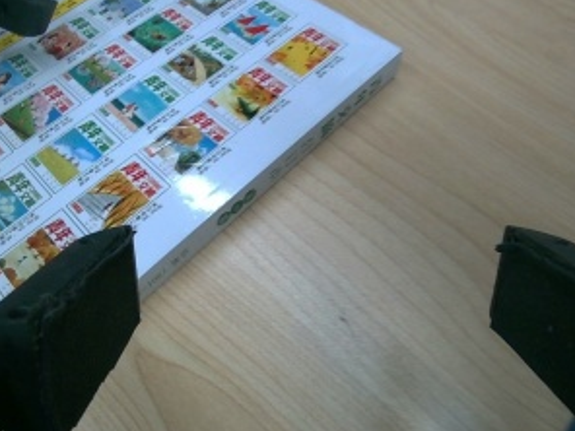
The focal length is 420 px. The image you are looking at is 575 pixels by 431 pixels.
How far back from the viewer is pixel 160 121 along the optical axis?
182 millimetres

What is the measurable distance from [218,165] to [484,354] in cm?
12.1

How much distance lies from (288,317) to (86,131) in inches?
4.66

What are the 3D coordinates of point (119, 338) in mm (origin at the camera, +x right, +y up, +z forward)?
(-33, -24, 81)

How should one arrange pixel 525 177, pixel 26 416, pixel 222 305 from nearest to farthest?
1. pixel 26 416
2. pixel 222 305
3. pixel 525 177

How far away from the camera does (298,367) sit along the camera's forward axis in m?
0.149

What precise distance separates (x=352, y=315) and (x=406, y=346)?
2.2 centimetres

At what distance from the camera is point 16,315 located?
6.0 centimetres

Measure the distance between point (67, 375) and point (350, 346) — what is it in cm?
10.7

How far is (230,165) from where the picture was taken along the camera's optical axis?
16.9 cm

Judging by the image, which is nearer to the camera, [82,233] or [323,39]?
[82,233]

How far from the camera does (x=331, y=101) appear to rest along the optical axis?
0.182 meters

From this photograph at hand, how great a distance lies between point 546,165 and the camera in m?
0.184

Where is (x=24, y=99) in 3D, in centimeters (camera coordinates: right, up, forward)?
(-12.3, 5.4, 19.3)

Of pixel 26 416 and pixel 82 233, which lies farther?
pixel 82 233

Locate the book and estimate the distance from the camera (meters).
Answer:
(109,101), 0.189 meters

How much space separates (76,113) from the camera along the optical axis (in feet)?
0.614

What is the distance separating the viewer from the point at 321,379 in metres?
0.147
